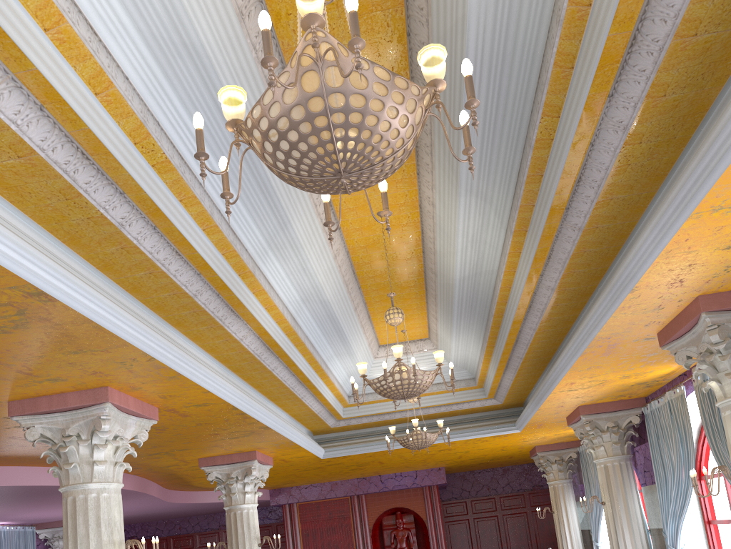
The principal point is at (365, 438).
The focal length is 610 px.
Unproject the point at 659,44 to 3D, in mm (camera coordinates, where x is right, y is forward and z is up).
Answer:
(1511, 3145, 2026)

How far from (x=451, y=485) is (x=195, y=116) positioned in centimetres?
1728

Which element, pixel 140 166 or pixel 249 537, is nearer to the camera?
pixel 140 166

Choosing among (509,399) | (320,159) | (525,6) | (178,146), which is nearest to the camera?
(320,159)

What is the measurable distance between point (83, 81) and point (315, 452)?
8707mm

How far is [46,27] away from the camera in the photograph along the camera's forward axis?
2.94 meters

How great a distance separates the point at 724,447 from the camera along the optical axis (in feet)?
23.4

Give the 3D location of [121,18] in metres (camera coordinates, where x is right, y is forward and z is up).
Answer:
(-1.31, 3.28, 2.25)

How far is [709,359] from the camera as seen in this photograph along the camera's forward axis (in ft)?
18.4

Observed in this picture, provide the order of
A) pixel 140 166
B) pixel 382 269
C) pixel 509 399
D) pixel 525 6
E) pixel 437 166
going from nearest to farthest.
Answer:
pixel 525 6
pixel 140 166
pixel 437 166
pixel 382 269
pixel 509 399

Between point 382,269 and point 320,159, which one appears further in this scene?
point 382,269

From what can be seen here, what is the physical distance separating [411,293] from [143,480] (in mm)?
6724

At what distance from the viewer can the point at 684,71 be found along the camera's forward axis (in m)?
3.34

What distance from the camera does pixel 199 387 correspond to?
20.6 ft

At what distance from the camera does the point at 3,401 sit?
5.96 meters

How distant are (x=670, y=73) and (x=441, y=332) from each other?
21.6 feet

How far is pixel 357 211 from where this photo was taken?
6.52 metres

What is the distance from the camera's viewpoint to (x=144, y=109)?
372cm

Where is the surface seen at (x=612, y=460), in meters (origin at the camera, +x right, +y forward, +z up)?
(4.06, 10.04, -0.35)

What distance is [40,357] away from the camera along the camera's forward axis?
4.91 m

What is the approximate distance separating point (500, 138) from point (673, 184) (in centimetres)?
131

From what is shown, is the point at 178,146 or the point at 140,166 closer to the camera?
the point at 140,166

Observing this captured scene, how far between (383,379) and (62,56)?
367 centimetres
